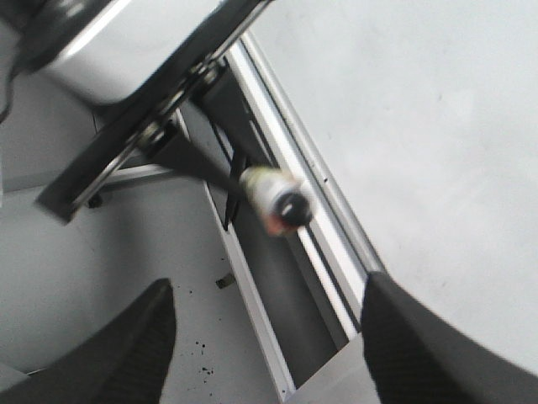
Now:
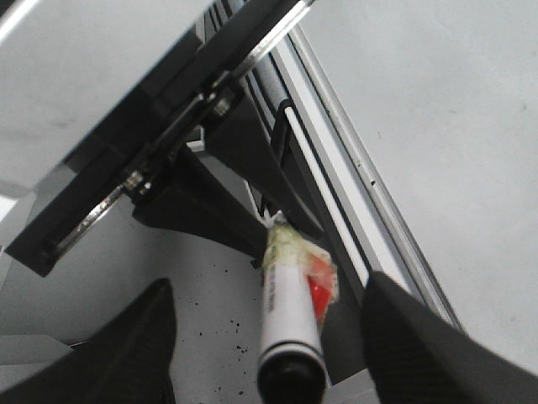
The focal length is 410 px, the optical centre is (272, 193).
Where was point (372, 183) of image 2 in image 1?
[325, 180]
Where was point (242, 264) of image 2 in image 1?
[207, 285]
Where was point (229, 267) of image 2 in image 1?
[194, 287]
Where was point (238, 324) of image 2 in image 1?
[203, 345]
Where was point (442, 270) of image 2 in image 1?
[386, 251]
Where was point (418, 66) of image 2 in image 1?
[357, 71]
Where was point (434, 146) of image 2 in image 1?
[373, 139]
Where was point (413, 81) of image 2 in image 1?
[354, 84]
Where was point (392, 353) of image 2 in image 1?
on the gripper
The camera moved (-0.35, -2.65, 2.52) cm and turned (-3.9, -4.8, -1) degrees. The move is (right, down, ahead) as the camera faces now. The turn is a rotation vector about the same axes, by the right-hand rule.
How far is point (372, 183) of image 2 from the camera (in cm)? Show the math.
Same point in image 1: (325, 180)
Lens distortion: small
With the camera's turn undone = (325, 180) rotated by (3.9, 4.8, 1) degrees = (361, 153)
Shift in y = 153 − 183 = -30 px
Pixels from centre = 153 − 193 = -40 px
Depth = (focal length × move down − pixels from centre × move ahead) / shift = (410 × (-2.65) − (-40) × 2.52) / (-30) = (-1086.5 − (-100.8)) / (-30) = -985.7 / (-30) = 32.9 cm
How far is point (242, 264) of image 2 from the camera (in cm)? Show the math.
Same point in image 1: (207, 285)
Lens distortion: small
With the camera's turn undone = (207, 285) rotated by (3.9, 4.8, 1) degrees = (241, 255)
Shift in y = 255 − 264 = -9 px, too small to triangulate
Estimated depth ≈ 119.3 cm
